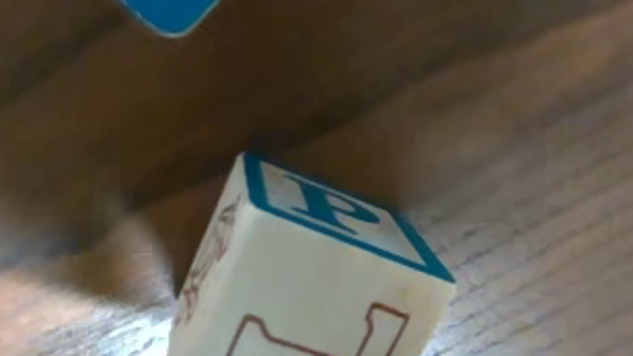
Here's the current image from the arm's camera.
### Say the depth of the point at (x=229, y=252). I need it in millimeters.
Approx. 87 millimeters.

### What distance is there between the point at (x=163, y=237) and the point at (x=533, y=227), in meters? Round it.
Approx. 0.06 meters.

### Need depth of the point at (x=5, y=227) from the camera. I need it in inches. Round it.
Approx. 4 inches.

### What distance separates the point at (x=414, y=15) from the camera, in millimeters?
Approx. 107 millimeters.

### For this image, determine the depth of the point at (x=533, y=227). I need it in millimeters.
Approx. 119 millimeters.

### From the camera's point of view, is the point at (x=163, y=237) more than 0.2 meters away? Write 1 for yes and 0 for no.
0

